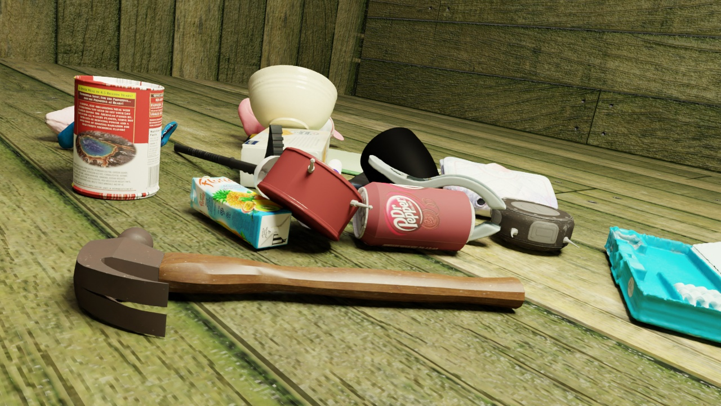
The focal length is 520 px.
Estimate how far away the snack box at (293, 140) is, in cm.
75.5
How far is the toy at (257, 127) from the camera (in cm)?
104.6
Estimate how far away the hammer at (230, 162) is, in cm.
68.3
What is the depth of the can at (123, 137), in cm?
55.4
